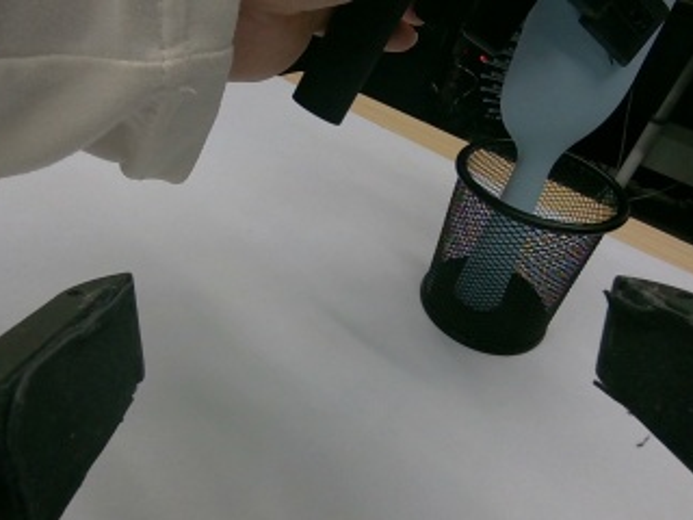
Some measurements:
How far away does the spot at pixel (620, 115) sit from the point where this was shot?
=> 65.2 in.
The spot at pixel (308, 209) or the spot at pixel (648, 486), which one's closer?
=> The spot at pixel (648, 486).
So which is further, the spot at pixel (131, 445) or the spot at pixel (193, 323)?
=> The spot at pixel (193, 323).
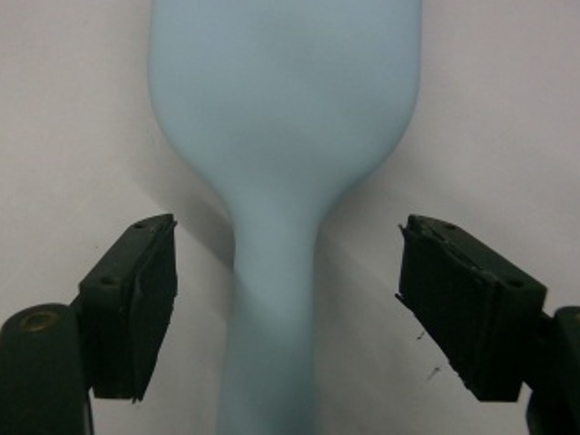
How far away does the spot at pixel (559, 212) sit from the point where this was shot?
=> 5.3 in.
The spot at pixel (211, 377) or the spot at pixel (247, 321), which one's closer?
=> The spot at pixel (247, 321).
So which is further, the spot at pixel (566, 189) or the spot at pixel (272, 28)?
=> The spot at pixel (566, 189).
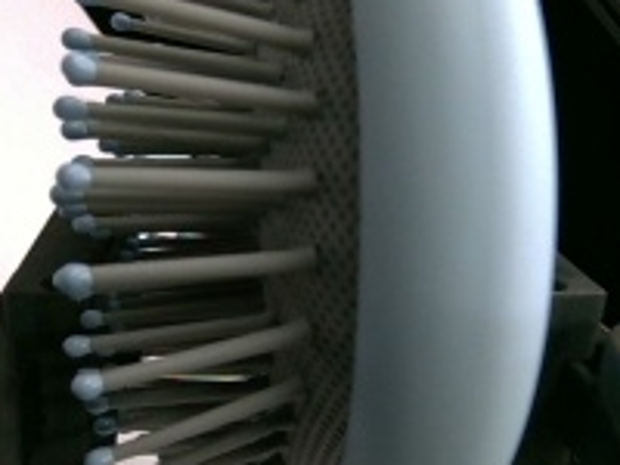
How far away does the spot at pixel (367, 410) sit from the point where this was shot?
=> 2.6 in.
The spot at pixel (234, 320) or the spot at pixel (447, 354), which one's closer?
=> The spot at pixel (447, 354).
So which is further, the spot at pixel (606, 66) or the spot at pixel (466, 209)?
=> The spot at pixel (606, 66).
